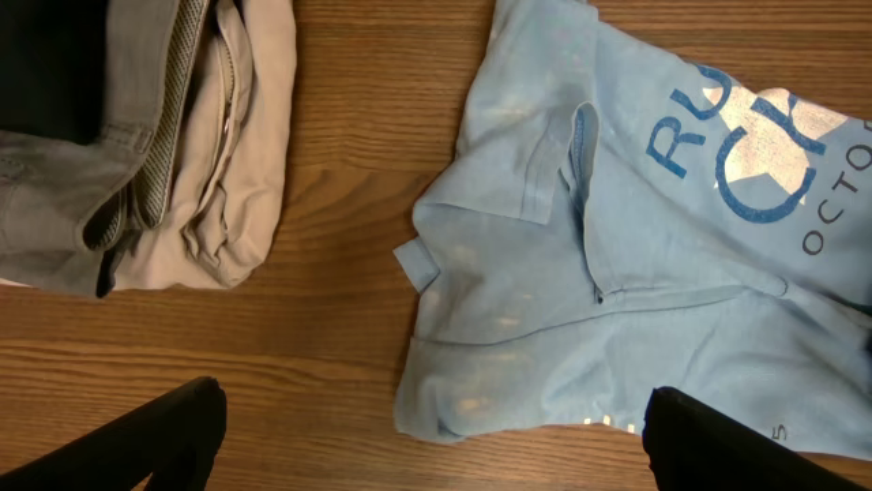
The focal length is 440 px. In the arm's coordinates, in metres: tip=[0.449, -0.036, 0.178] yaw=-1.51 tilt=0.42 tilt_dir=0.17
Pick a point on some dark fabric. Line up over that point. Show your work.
Dark fabric: pixel (52, 29)
Going straight down, the gripper lands at: (450, 290)
Gap right in the image: about -0.151 m
Gap up in the image: about 0.112 m
Image right, in the arm's axes = (cos(yaw), sin(yaw)) = (cos(-1.51), sin(-1.51)) = (0.061, -0.998)
Image up, in the arm's axes = (-sin(yaw), cos(yaw)) = (0.998, 0.061)
Move = gap right * image right + gap up * image up = -0.151 * (0.061, -0.998) + 0.112 * (0.998, 0.061) = (0.103, 0.158) m
New position = tip + move = (0.449, -0.036) + (0.103, 0.158) = (0.552, 0.122) m
Distance to move = sqrt(0.103^2 + 0.158^2) = 0.189 m
Lined up already (within 0.02 m)? 0.189 >= 0.02, so no
